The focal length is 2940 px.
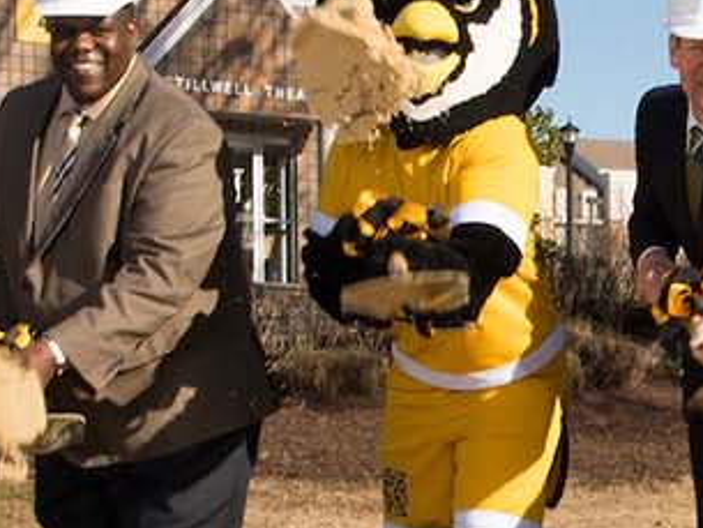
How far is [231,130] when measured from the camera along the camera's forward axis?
28.8 meters

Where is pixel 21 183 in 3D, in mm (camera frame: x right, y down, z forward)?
(-592, -145, 5528)

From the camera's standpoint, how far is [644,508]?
14500 millimetres

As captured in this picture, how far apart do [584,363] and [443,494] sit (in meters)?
15.1

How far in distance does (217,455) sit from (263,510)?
9.11 metres

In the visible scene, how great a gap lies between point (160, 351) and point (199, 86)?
23359 millimetres

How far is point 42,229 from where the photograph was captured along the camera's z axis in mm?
5515

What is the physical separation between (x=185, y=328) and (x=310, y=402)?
48.8ft

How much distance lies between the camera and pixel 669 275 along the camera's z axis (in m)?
5.47

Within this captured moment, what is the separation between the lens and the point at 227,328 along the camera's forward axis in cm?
561

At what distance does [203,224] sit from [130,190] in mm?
145

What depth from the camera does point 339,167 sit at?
545cm

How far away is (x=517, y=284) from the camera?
5.27 metres

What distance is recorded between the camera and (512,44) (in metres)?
5.35

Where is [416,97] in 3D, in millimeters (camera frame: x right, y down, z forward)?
(118, -294, 5279)

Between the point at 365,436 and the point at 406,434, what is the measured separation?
514 inches

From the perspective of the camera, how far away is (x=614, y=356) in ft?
67.4

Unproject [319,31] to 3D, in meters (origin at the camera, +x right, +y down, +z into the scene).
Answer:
(-0.05, -0.40, 5.18)
